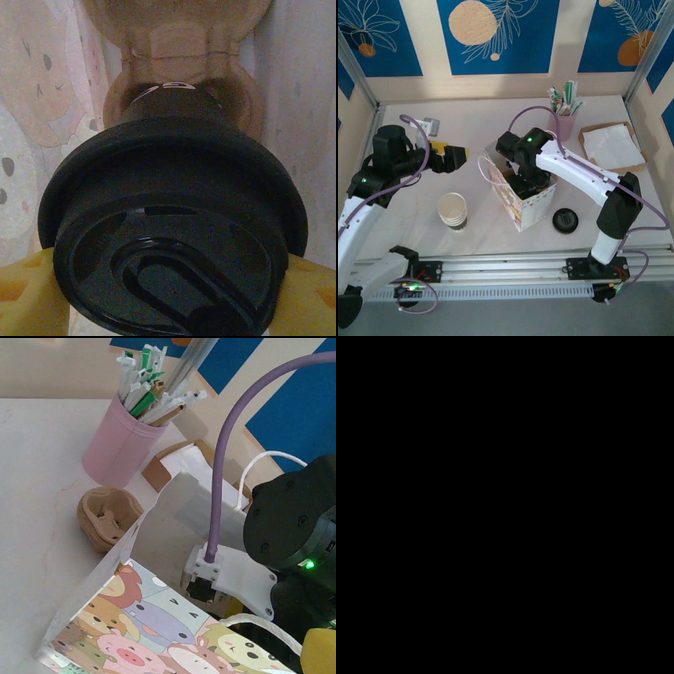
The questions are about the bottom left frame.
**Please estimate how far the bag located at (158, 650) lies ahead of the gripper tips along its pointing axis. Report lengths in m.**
About 0.112 metres along the axis.

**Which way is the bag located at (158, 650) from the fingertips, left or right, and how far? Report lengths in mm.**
Just about 11 millimetres right.

